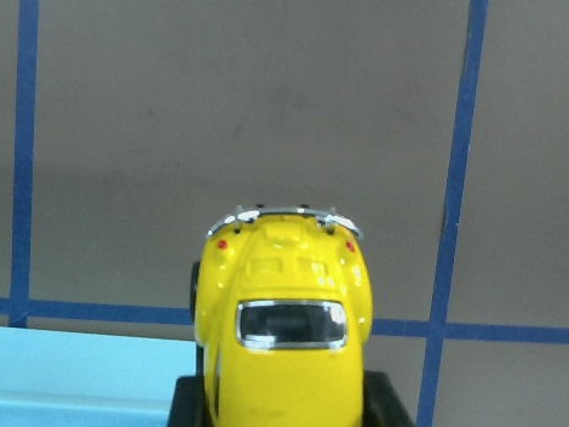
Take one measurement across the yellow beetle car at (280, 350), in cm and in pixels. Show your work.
Physical size: about 4.2 cm
Opposite edges: (202, 350), (361, 350)
Size in the image = 361 - 202 = 159 px
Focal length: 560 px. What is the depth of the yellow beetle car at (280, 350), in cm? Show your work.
Depth = focal length * physical size / size in the image = 560 * 4.2 / 159 = 14.8 cm
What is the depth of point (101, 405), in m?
0.228
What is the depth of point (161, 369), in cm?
27.4
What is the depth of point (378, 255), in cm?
32.1
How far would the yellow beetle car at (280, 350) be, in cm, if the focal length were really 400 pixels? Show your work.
Depth = focal length * physical size / size in the image = 400 * 4.2 / 159 = 10.6 cm
